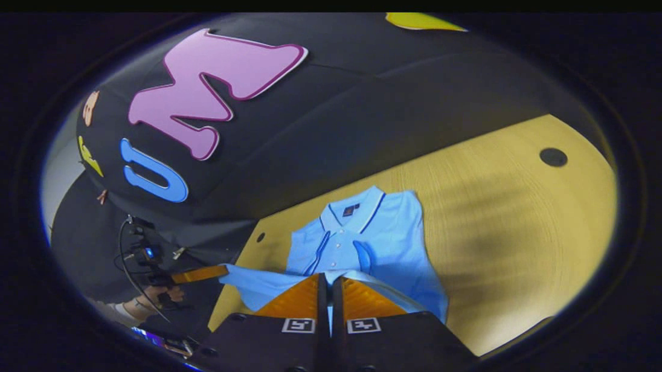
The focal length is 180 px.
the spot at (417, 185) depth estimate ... 32.5 cm
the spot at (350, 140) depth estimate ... 33.4 cm
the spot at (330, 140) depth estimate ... 33.6 cm
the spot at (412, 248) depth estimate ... 23.4 cm
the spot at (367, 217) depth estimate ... 34.8 cm
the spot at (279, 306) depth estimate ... 7.8 cm
